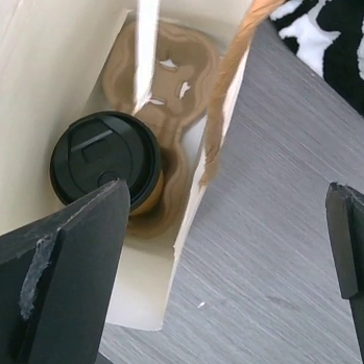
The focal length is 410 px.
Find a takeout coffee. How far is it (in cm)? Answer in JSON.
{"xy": [104, 160], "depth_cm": 31.8}
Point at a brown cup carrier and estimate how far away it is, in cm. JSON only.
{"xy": [162, 66], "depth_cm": 41.7}
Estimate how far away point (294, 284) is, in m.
0.440
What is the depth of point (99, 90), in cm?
40.2
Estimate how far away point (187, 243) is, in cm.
42.7
